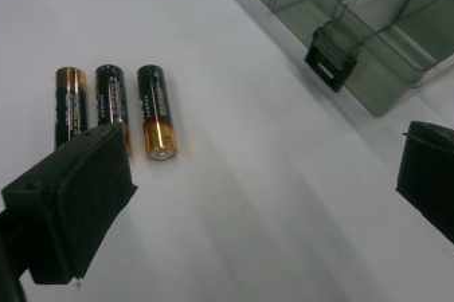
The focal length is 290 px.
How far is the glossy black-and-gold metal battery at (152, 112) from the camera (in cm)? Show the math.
True size ≈ 1.3 cm
Endpoints: (142, 114), (170, 110)
Size in pixels = √((170 - 142)² + (114 - 110)²) = 28 px
Depth = focal length · true size / size in pixels = 290 · 1.3 / 28 = 13.5 cm
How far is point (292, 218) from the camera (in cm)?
13.3
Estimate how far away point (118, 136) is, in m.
0.082
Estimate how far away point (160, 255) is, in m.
0.123
